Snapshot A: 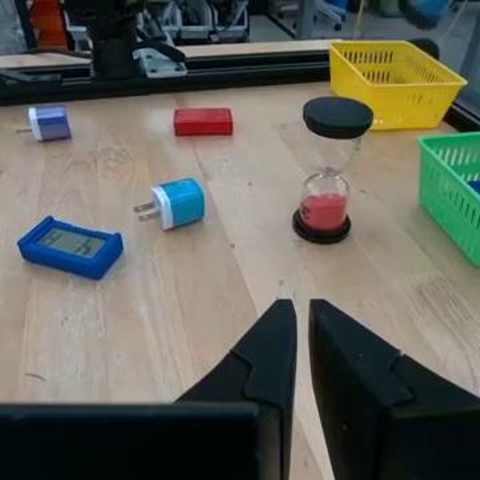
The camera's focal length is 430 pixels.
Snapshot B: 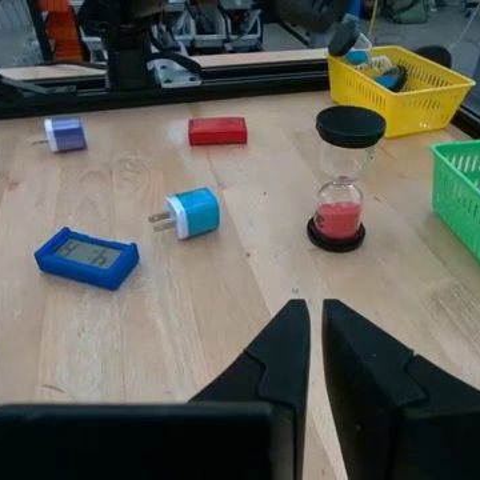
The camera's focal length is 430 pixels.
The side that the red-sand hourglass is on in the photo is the right.
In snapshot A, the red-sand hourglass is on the right.
